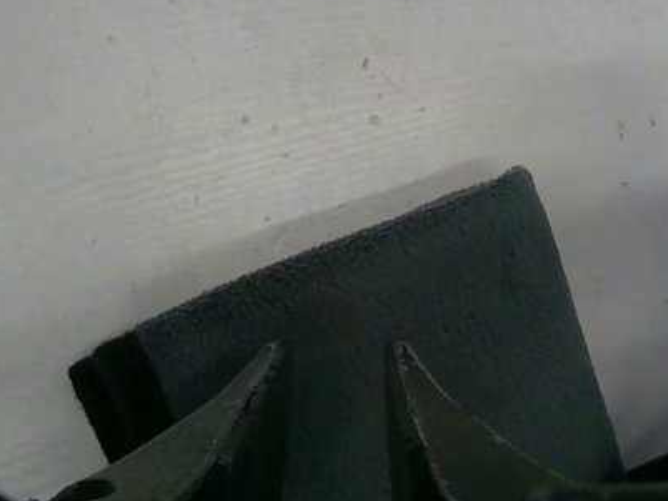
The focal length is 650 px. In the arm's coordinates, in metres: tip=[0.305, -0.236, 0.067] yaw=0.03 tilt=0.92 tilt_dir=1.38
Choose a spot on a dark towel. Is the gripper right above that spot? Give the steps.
Dark towel: at (458, 277)
Where the gripper would land: (304, 335)
Offset right in the image ≈ 0.050 m
Offset up in the image ≈ 0.018 m
Image right, in the arm's axes = (cos(yaw), sin(yaw)) = (cos(0.03), sin(0.03)) = (1.000, 0.030)
Image up, in the arm's axes = (-sin(yaw), cos(yaw)) = (-0.030, 1.000)
Move = offset right × image right + offset up × image up = 0.050 × (1.000, 0.030) + 0.018 × (-0.030, 1.000) = (0.049, 0.019) m
Target = tip + move = (0.305, -0.236) + (0.049, 0.019) = (0.354, -0.217) m
Distance to move = √(0.049² + 0.019²) = 0.053 m
Lined up (within 0.02 m)? 0.053 ≥ 0.02, so no
